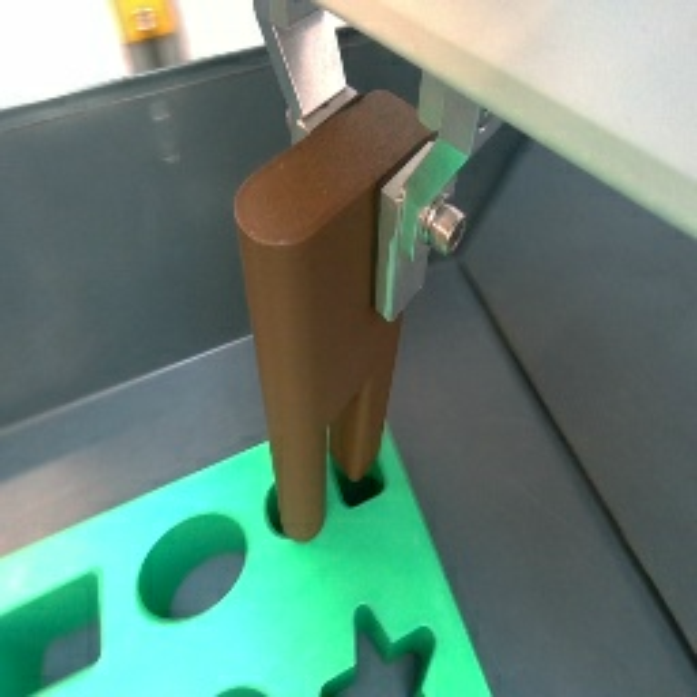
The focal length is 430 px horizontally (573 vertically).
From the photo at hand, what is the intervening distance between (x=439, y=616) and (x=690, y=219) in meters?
0.180

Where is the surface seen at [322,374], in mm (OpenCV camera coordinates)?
(-6, 6, 139)

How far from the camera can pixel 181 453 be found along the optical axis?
29.7cm

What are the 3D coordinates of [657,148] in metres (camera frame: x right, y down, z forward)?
(0.045, -0.021, 0.060)

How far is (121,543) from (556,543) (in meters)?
0.256

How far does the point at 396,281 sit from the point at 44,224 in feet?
0.782

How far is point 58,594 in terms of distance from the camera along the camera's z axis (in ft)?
0.700

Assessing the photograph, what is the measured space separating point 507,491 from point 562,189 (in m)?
0.175

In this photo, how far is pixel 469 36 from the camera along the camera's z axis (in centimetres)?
7.3

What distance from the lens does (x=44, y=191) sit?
249mm

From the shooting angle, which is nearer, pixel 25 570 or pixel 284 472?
pixel 284 472

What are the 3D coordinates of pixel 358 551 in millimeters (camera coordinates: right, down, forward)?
(9, 78, 217)

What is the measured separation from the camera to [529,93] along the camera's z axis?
69 millimetres

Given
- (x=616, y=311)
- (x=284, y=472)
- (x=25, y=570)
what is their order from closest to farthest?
1. (x=284, y=472)
2. (x=25, y=570)
3. (x=616, y=311)

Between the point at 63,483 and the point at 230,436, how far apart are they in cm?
11.3

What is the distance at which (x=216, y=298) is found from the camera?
0.321m

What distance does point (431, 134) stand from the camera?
0.121m

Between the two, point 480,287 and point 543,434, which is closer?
point 543,434

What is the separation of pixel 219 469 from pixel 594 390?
0.803ft

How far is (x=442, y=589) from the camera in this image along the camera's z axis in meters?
0.208

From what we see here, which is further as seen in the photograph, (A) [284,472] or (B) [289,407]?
(A) [284,472]

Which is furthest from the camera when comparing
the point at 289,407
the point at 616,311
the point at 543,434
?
the point at 543,434

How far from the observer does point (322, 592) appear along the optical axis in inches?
8.19
